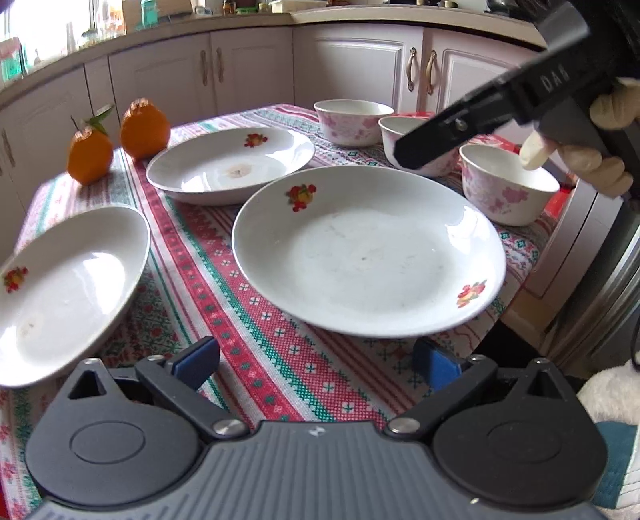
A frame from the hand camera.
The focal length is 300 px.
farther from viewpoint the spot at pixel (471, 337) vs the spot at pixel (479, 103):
spot at pixel (471, 337)
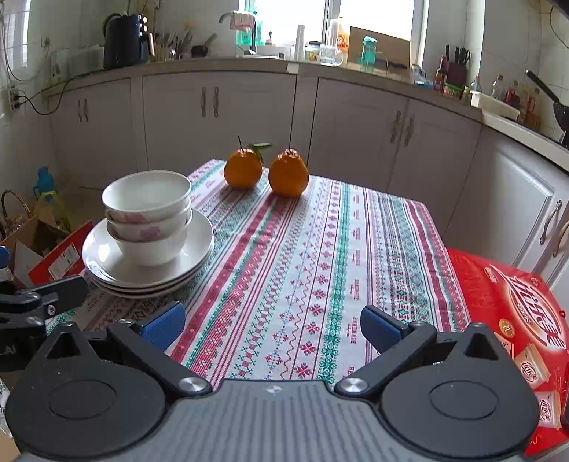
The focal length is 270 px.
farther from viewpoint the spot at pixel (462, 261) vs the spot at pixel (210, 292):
spot at pixel (462, 261)
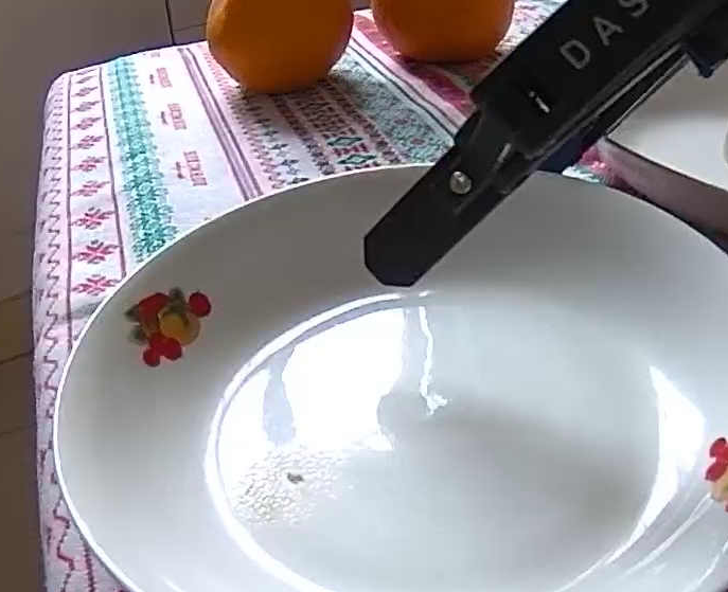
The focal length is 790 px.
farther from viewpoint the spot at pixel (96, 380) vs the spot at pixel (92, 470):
spot at pixel (96, 380)
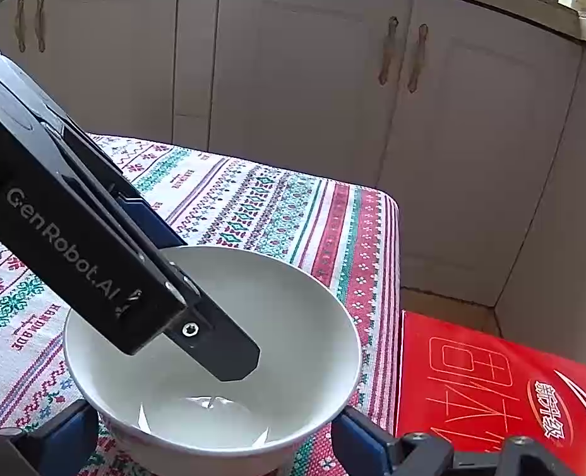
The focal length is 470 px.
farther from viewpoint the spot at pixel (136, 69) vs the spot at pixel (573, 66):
spot at pixel (136, 69)
